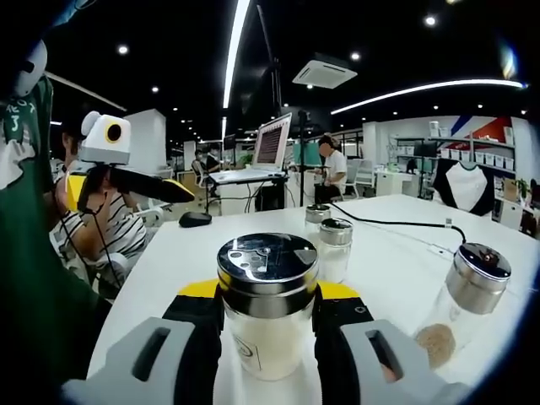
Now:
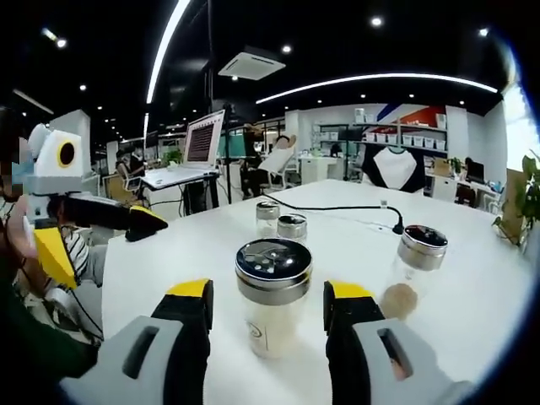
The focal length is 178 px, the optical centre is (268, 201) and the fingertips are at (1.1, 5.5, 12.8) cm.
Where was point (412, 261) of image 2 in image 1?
[461, 295]
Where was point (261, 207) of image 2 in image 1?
[311, 209]
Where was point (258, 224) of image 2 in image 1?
[307, 227]
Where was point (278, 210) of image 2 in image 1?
[328, 214]
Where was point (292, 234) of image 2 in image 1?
[333, 240]
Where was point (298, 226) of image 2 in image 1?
[341, 231]
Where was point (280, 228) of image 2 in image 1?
[322, 231]
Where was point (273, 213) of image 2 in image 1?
[323, 216]
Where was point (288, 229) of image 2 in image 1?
[330, 234]
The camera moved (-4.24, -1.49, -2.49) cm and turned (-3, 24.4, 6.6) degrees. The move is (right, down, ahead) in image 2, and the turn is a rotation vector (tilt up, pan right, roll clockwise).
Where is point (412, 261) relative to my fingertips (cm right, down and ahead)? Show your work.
Match in image 1: (461, 295)
Lens distortion: too large to triangulate
Depth by eye: about 11.4 cm
Right of the camera: about 12.9 cm
Down from the camera: about 5.4 cm
Offset = (right, down, depth) - fingertips = (12.9, 5.4, 11.4) - (1.1, 5.5, 12.8) = (11.8, -0.1, -1.4) cm
Between the fingers? no
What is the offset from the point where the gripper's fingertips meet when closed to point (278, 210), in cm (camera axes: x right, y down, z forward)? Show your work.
Match in image 1: (328, 214)
Lens distortion: too large to triangulate
Depth by eye: about 32.6 cm
Right of the camera = (x - centre x) * depth / focal length = (278 - 268) * 32.6 / 178 = 1.8 cm
Down from the camera = (y - centre y) * depth / focal length = (210 - 201) * 32.6 / 178 = 1.6 cm
Offset = (right, down, depth) - fingertips = (1.8, 1.6, 32.6) - (1.1, 5.5, 12.8) = (0.7, -3.9, 19.8) cm
Between the fingers? no
